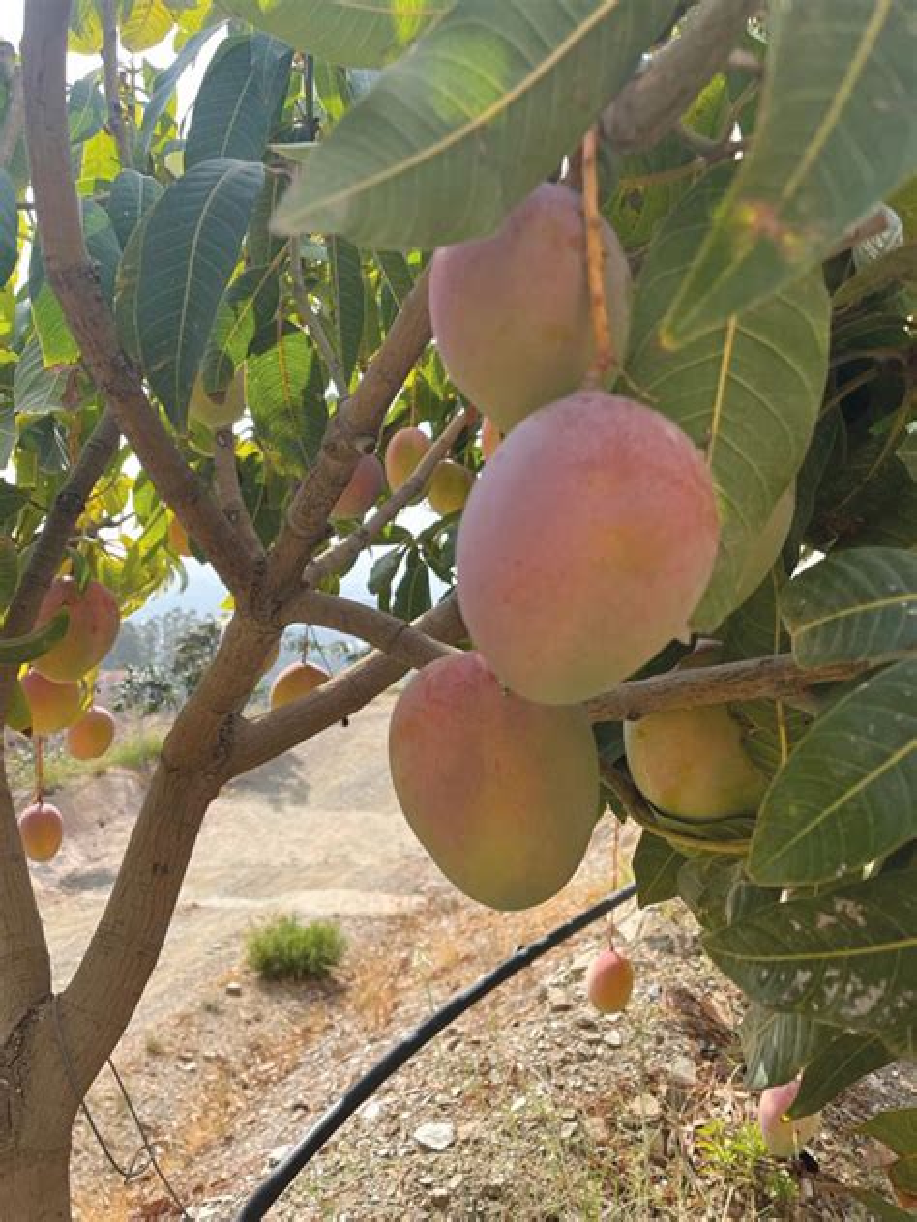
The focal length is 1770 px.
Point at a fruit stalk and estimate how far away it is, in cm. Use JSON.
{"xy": [594, 263], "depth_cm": 68.2}
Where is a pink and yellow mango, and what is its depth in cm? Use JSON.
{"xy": [494, 782], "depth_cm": 86.2}
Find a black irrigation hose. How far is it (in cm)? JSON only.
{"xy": [414, 1047], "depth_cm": 248.1}
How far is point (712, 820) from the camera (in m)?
1.035
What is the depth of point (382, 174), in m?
0.630
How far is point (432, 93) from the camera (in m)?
0.640
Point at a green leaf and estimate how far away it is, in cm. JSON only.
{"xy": [734, 387], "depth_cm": 72.5}
